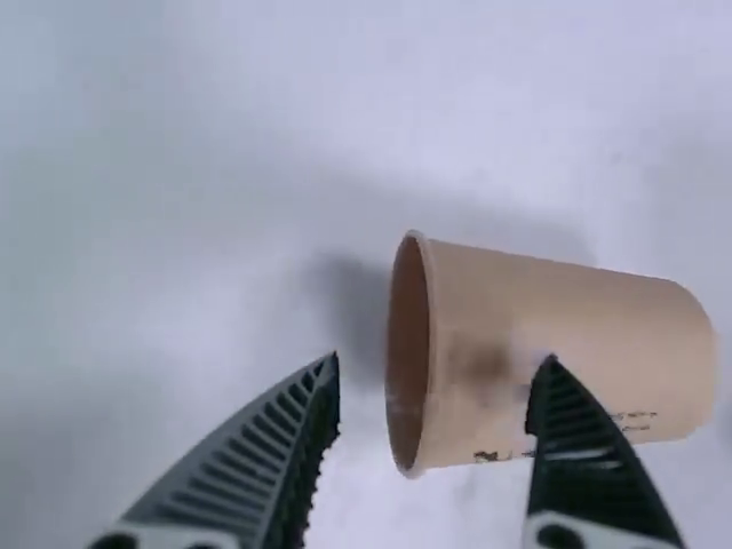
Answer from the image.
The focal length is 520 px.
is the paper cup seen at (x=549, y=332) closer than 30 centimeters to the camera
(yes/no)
yes
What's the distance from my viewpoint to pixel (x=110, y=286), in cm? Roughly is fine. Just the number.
20
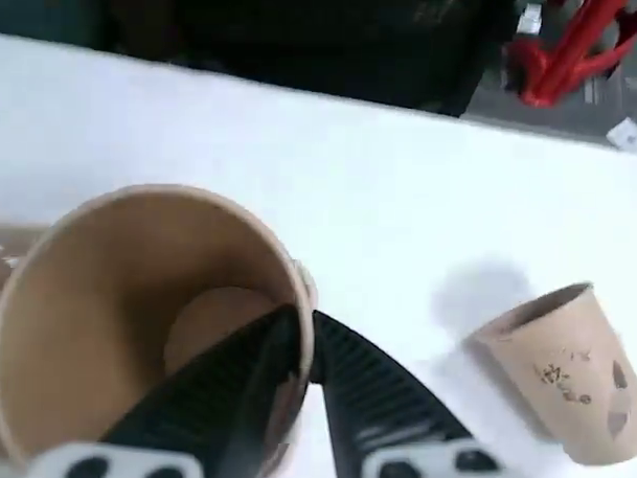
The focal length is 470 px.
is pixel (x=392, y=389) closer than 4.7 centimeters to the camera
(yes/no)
no
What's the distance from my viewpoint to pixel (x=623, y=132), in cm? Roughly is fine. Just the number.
140
